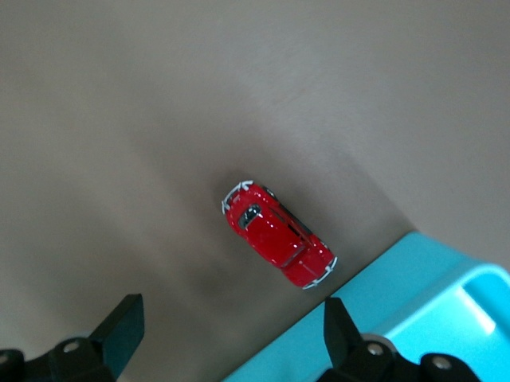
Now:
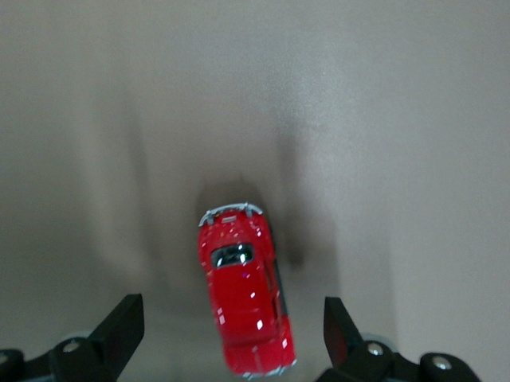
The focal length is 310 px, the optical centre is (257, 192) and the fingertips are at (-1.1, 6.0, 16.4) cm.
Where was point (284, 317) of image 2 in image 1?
[310, 235]
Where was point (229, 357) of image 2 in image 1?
[292, 279]
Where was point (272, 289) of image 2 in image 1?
[284, 220]
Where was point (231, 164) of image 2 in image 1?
[218, 166]
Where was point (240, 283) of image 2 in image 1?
[264, 228]
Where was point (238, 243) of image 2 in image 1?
[248, 207]
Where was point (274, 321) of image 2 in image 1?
[299, 238]
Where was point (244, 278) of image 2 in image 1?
[265, 224]
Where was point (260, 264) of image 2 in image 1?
[269, 211]
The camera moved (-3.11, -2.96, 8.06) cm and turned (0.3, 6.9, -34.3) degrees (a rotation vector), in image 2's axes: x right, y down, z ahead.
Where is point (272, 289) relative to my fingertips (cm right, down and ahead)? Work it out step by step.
Match in image 1: (284, 220)
Lens distortion: small
Corrected for the turn = (284, 220) rotated by (-0.3, -6.9, 34.3) degrees = (228, 221)
Parallax in y = 221 - 289 = -68 px
Pixels from centre = 221 - 192 = 29 px
Depth = (focal length * move down - pixels from centre * move ahead) / parallax = (310 * (-2.96) - 29 * 8.06) / (-68) = (-917.6 - 233.74) / (-68) = -1151.34 / (-68) = 16.9 cm
Right of the camera = (x - centre x) * depth / focal length = (272 - 257) * 16.9 / 310 = 0.8 cm
Down from the camera = (y - centre y) * depth / focal length = (289 - 192) * 16.9 / 310 = 5.3 cm
Offset = (right, down, depth) - fingertips = (0.8, 5.3, 16.9) - (-1.1, 6.0, 16.4) = (1.9, -0.7, 0.5) cm
Is that point where the fingertips would close? maybe
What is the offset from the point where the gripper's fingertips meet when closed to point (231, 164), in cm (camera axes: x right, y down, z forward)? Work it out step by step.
Match in image 1: (218, 166)
Lens distortion: small
Corrected for the turn = (218, 166) rotated by (-0.3, -6.9, 34.3) degrees = (203, 138)
Parallax in x = 203 - 231 = -28 px
Pixels from centre = 203 - 257 = -54 px
Depth = (focal length * move right - pixels from centre * move ahead) / parallax = (310 * (-3.11) - (-54) * 8.06) / (-28) = (-964.1 - (-435.24)) / (-28) = -528.86 / (-28) = 18.9 cm
Right of the camera = (x - centre x) * depth / focal length = (231 - 257) * 18.9 / 310 = -1.6 cm
Down from the camera = (y - centre y) * depth / focal length = (164 - 192) * 18.9 / 310 = -1.7 cm
Offset = (right, down, depth) - fingertips = (-1.6, -1.7, 18.9) - (-1.1, 6.0, 16.4) = (-0.5, -7.7, 2.5) cm
Is that point where the fingertips would close? no
